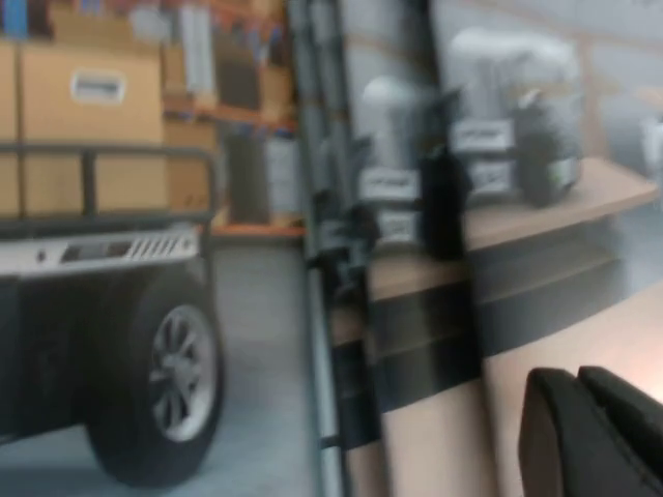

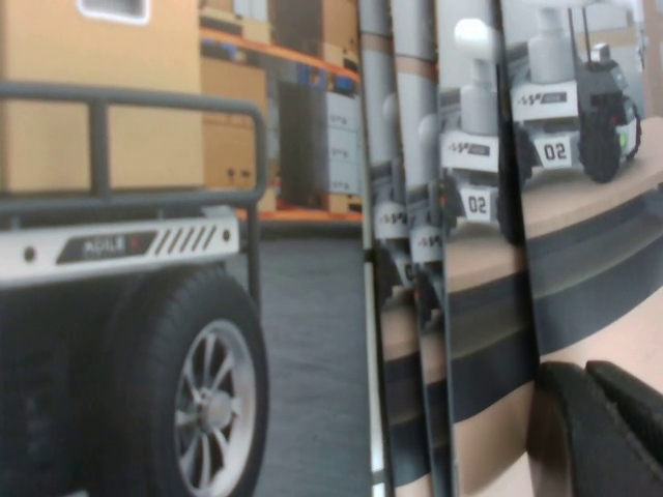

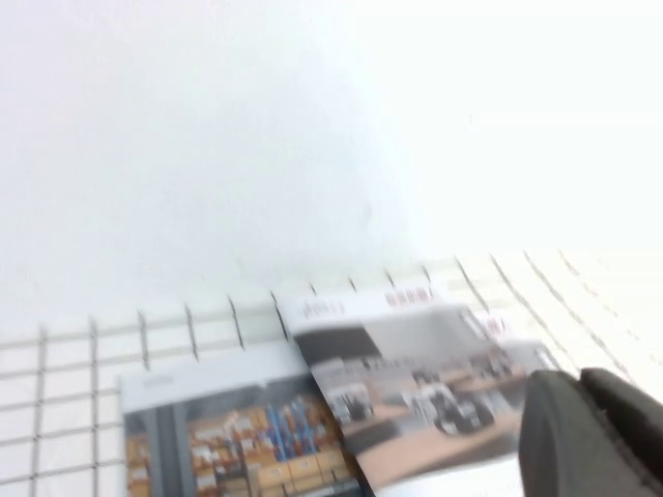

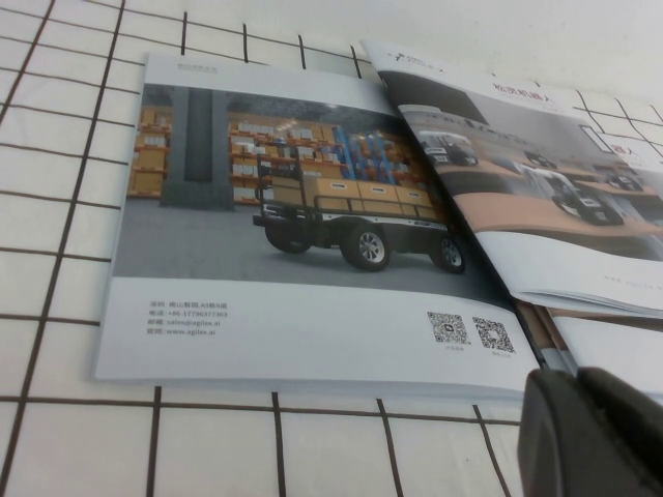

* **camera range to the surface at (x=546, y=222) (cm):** 39
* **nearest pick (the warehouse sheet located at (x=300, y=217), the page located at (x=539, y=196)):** warehouse sheet
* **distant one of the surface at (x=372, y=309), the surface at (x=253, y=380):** surface at (x=372, y=309)
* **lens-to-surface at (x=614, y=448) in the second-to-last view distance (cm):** 8
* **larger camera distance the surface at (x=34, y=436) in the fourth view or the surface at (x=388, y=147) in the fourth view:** surface at (x=388, y=147) in the fourth view
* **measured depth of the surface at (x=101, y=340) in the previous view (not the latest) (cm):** 66
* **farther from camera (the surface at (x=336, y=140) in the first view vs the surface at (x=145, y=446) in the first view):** surface at (x=336, y=140) in the first view
